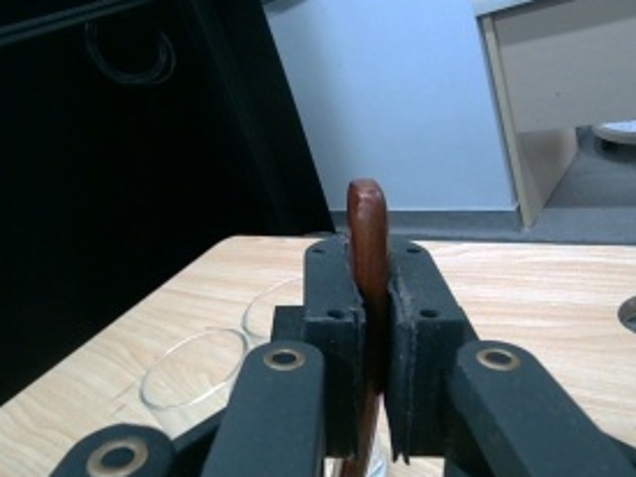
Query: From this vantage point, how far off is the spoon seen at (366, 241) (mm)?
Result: That's 91 millimeters.
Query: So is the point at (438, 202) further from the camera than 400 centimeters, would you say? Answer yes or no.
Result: No.
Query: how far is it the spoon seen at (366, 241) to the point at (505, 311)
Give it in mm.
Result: Straight line: 332 millimeters.
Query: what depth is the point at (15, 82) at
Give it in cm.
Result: Depth: 126.2 centimeters.
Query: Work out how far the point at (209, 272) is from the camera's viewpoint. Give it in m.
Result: The point at (209, 272) sits about 0.655 meters away.
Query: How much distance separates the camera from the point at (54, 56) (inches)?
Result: It's roughly 52.8 inches from the lens.
